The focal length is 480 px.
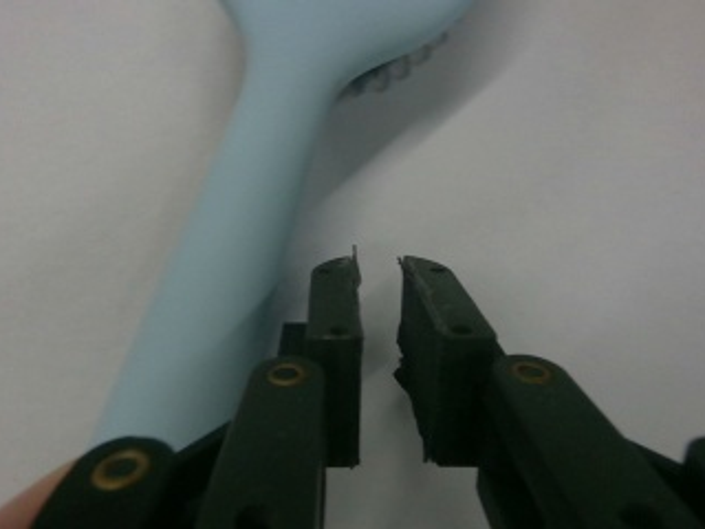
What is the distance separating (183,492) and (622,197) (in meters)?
0.124

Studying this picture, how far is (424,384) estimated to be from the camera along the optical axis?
0.268 feet

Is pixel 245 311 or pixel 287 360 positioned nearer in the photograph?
pixel 287 360

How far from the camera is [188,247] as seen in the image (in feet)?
0.343

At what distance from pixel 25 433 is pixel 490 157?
5.53 inches

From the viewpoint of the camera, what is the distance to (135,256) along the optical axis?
128mm

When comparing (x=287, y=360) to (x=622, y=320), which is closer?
(x=287, y=360)

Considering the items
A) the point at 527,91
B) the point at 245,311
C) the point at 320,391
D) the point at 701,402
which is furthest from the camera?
the point at 527,91

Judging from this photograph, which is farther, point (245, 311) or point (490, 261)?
point (490, 261)

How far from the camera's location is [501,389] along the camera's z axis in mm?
68

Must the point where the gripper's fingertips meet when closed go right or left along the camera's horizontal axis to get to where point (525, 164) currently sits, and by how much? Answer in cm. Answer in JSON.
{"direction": "right", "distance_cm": 4.0}

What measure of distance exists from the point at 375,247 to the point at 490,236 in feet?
0.099

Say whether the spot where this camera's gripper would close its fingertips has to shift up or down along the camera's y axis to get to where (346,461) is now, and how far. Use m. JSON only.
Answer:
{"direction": "down", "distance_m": 0.024}

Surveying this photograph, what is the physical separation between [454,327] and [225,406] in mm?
43

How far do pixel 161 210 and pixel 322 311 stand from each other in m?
0.073

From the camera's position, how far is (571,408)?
0.063 meters

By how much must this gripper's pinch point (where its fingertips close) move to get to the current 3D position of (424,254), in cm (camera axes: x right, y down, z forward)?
(1.2, -1.0, 1.2)

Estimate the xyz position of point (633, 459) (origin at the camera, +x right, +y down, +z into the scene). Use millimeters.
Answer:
(32, 22, 54)

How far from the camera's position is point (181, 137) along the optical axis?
0.136 meters

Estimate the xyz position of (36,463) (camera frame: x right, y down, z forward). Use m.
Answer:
(-0.079, 0.050, 0.116)

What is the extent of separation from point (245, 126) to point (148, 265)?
4.8 cm

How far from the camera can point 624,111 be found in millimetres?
133

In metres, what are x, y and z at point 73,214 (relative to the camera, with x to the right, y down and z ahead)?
(-0.078, -0.014, 0.131)

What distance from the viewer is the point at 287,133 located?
10.6cm

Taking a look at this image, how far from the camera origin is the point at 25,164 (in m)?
0.135

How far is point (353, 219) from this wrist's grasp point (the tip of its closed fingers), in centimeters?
2.5

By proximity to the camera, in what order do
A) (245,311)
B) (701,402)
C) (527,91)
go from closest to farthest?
(245,311)
(701,402)
(527,91)
